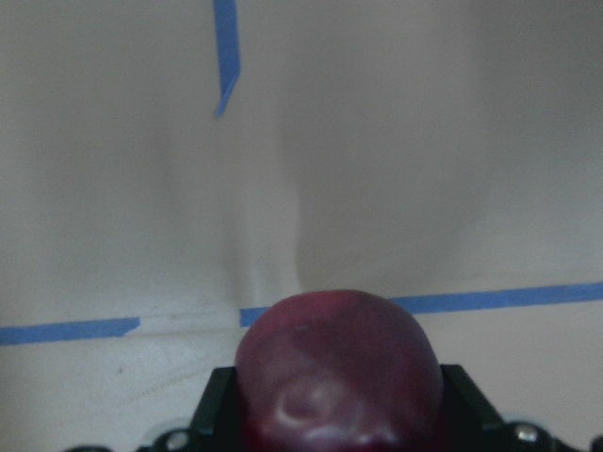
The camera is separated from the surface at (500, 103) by 0.202 meters.
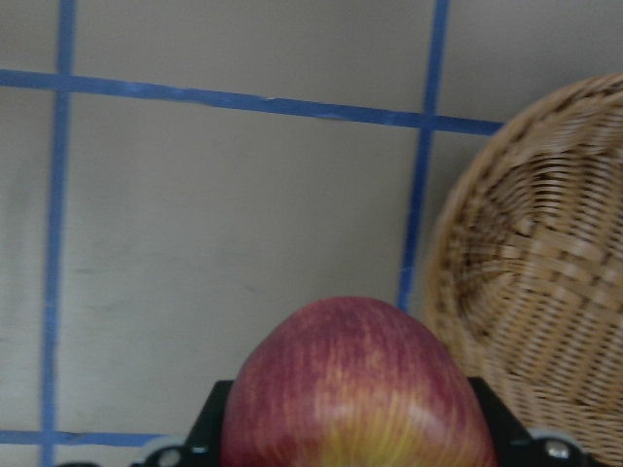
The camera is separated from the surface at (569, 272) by 0.324 meters.
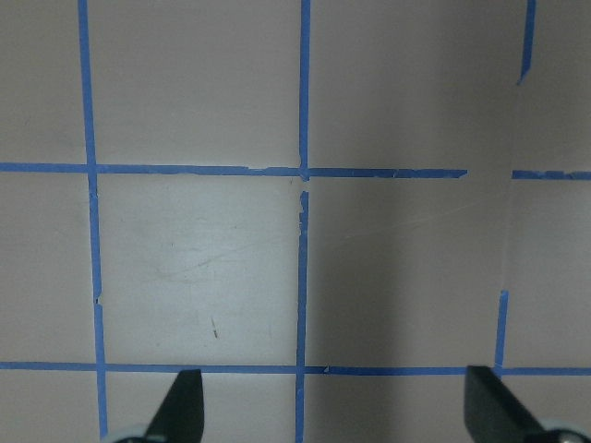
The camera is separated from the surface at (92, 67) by 0.466 meters.
